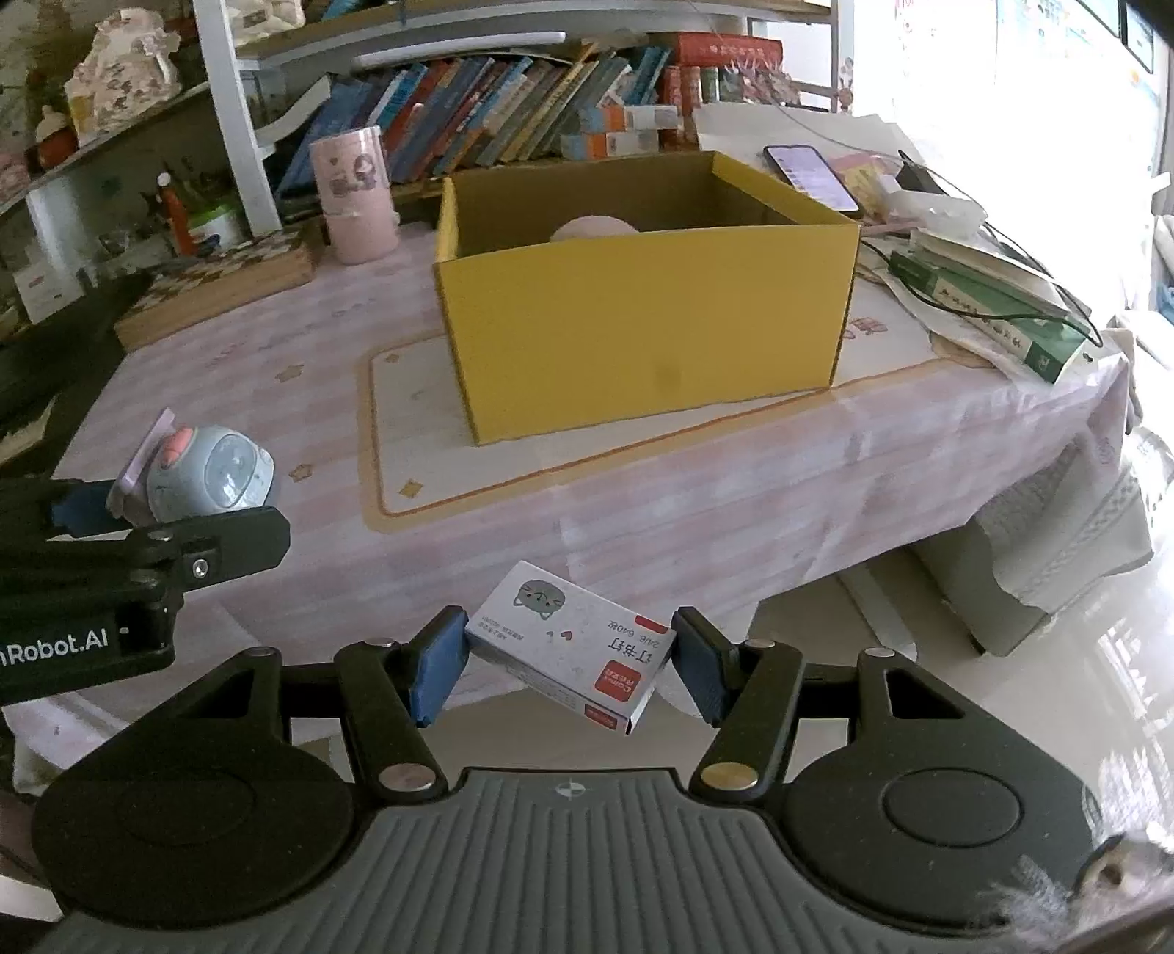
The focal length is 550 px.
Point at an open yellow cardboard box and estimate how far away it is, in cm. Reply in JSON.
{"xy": [646, 323], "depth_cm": 28.1}
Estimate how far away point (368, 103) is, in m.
0.612
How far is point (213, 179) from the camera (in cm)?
70.3
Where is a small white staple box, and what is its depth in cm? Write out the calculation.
Location: (580, 646)
Opposite edges: (542, 694), (592, 593)
Size in the image = √((592 − 542)² + (694 − 593)²) = 113 px
True size ≈ 2.9 cm
Distance = focal length × true size ÷ size in the image = 550 × 2.9 ÷ 113 = 14.1 cm
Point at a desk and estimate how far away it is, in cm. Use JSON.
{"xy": [661, 507], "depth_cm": 30.0}
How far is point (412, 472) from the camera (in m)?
0.311
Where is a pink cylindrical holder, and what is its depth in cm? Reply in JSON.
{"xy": [356, 195], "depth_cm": 52.5}
